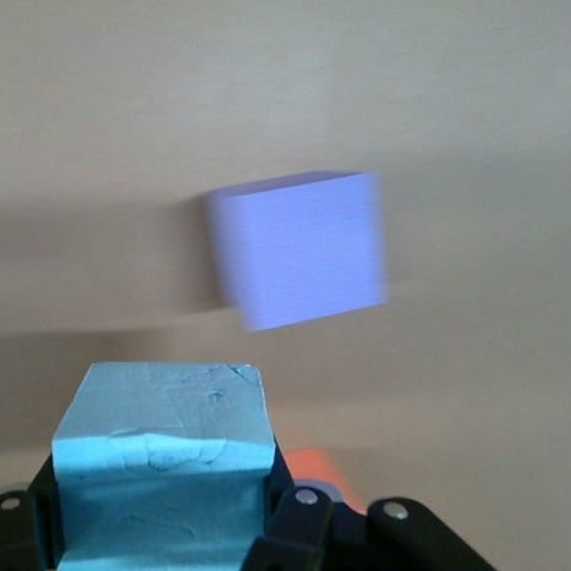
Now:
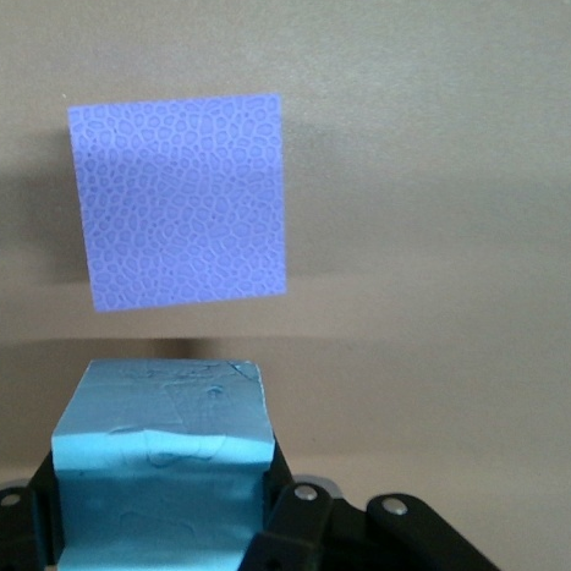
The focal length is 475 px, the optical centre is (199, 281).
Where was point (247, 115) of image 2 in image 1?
[350, 191]
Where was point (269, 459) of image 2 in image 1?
moved
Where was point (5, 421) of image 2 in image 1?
hidden
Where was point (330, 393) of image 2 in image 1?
[394, 372]
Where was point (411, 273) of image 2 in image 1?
[446, 274]
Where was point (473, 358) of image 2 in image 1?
[499, 333]
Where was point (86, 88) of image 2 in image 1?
[202, 168]
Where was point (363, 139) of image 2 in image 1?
[403, 181]
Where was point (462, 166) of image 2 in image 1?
[477, 191]
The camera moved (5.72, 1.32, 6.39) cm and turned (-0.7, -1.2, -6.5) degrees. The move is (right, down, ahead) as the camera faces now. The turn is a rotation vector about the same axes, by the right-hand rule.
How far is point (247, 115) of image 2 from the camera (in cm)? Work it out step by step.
Same point in image 1: (350, 191)
Lens distortion: small
Without the rotation = (350, 191) rotated by (0.7, 1.2, 6.5) degrees = (371, 203)
Disparity in x = 371 - 247 = 124 px
Pixels from centre = 371 - 199 = 172 px
Depth = (focal length × move right - pixels from centre × move ahead) / disparity = (475 × 5.72 - 172 × 6.39) / 124 = (2717 - 1099.08) / 124 = 1617.92 / 124 = 13.0 cm
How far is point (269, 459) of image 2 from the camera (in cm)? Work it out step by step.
Same point in image 1: it moved, so can't triangulate
Estimated depth ≈ 12.4 cm
